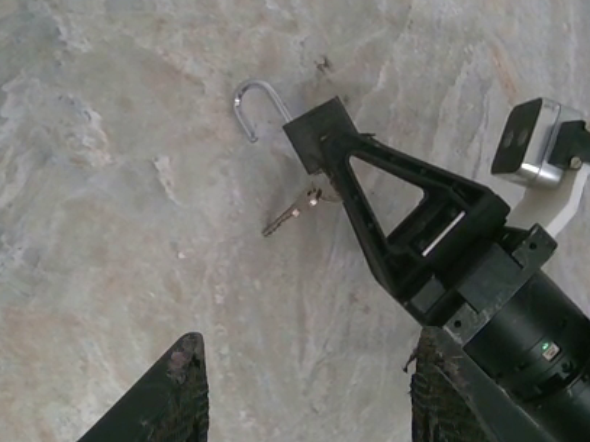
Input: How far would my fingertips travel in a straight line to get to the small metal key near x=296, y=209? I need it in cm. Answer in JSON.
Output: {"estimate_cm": 21.0}
